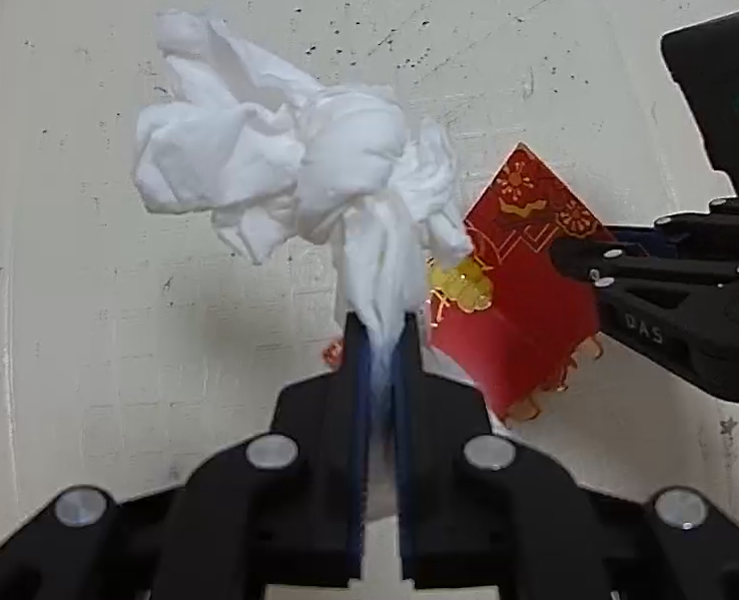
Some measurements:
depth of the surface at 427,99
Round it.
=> 34 cm
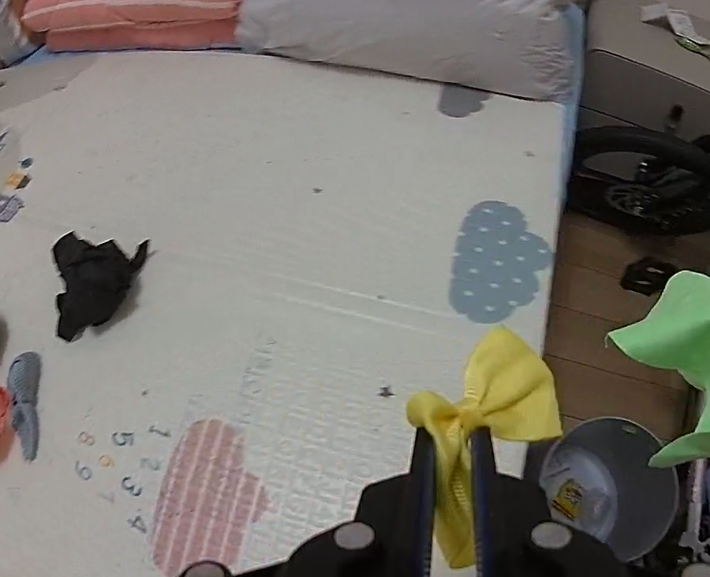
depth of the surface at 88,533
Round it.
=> 40 cm
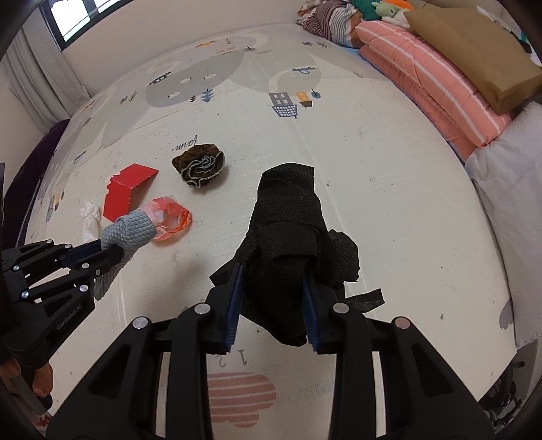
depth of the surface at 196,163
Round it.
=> 32 cm
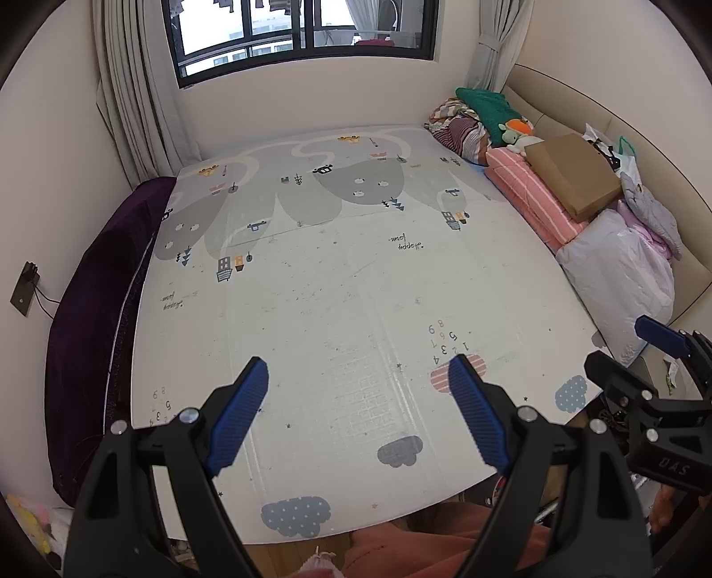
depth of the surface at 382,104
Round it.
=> 141 cm
